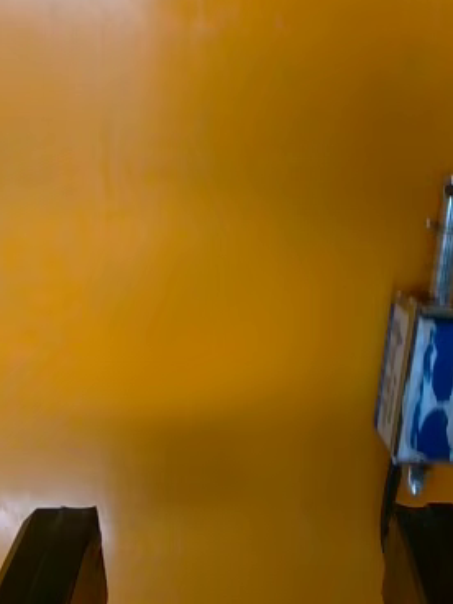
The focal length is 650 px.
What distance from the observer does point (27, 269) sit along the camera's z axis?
122mm

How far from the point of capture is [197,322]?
12.7cm

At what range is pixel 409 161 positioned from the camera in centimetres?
11.7

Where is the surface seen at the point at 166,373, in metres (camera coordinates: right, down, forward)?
(-0.012, 0.014, 0.131)

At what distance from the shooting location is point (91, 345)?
0.420ft

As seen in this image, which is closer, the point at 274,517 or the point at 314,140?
the point at 314,140

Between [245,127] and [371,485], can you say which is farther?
[371,485]

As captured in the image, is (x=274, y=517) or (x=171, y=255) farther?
(x=274, y=517)

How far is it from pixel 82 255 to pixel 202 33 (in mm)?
46

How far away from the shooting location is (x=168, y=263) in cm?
12.3

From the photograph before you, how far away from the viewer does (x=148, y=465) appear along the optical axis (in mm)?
138

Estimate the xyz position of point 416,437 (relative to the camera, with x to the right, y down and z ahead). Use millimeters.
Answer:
(35, 24, 120)

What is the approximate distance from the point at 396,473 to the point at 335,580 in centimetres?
3.1

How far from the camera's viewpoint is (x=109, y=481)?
0.456ft

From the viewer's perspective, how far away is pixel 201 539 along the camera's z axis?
0.14 meters

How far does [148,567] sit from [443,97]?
0.12 metres

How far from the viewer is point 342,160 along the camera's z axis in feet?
0.38

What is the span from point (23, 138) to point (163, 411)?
0.195ft

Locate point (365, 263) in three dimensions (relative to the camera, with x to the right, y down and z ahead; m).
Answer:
(0.027, -0.008, 0.124)

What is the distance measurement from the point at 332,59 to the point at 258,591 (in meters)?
0.12

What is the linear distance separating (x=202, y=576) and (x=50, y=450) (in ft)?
0.15
